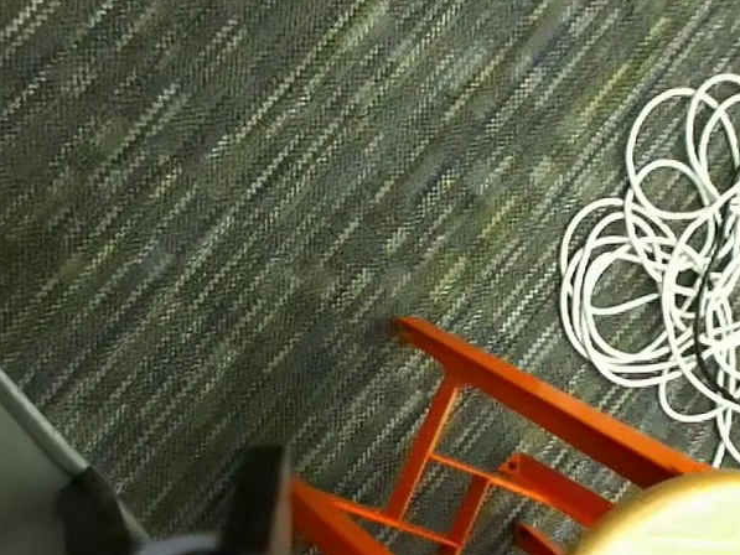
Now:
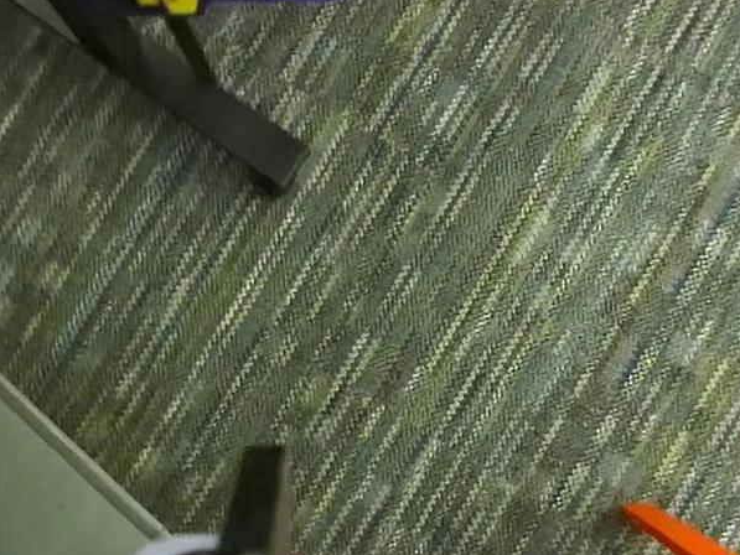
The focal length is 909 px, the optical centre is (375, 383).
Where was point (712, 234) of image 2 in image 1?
[529, 72]
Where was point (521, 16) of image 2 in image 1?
out of view
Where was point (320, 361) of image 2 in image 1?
[119, 102]
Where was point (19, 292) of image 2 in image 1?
out of view
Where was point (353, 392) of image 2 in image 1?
[151, 146]
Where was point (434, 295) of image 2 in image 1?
[256, 61]
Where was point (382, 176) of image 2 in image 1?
out of view
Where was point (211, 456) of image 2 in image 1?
out of view
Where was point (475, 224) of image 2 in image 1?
out of view
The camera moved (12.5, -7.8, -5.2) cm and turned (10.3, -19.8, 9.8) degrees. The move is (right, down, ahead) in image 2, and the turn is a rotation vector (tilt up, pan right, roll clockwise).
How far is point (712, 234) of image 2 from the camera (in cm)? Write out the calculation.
Match in image 1: (529, 72)
Lens distortion: small
Corrected for the turn = (529, 72) rotated by (-10.3, 19.8, -9.8) degrees = (821, 171)
Shift in x = 821 - 712 = 109 px
Pixels from centre = 821 - 375 = 446 px
Depth = (focal length * move right - pixels from centre * move ahead) / shift = (909 * 12.5 - 446 * (-5.2)) / 109 = (11362.5 - (-2319.2)) / 109 = 13681.7 / 109 = 125.5 cm
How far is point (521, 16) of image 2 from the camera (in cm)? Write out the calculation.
Match in image 1: out of view, so can't triangulate
Depth ~ 127.4 cm
